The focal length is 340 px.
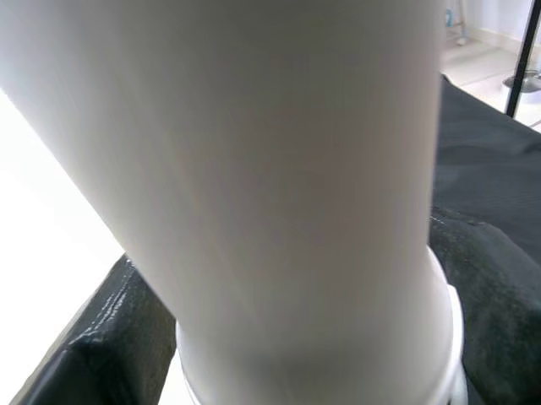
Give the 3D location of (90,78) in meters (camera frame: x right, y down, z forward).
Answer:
(-0.022, -0.014, 0.042)

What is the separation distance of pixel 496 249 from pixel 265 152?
0.050 meters

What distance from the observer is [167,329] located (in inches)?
2.74

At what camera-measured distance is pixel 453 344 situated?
62 millimetres

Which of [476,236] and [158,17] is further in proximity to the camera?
[476,236]

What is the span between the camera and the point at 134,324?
0.197ft

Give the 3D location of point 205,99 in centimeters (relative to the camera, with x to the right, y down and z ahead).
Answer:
(-0.7, -1.1, 4.0)

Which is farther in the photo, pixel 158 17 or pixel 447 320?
pixel 447 320

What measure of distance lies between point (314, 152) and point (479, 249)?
4.3 centimetres

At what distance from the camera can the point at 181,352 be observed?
70 millimetres

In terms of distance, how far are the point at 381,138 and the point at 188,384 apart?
0.064 meters

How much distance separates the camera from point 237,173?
4.4 cm

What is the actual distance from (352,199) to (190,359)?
1.77 inches

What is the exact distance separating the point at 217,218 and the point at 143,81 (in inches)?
0.78

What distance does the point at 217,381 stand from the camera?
62 millimetres

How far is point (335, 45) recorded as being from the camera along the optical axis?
3.7cm

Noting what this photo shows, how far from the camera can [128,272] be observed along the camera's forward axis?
66mm

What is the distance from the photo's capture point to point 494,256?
0.062 m

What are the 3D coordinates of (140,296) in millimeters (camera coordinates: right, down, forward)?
(-23, 19, 63)

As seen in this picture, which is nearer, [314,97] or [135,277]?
[314,97]
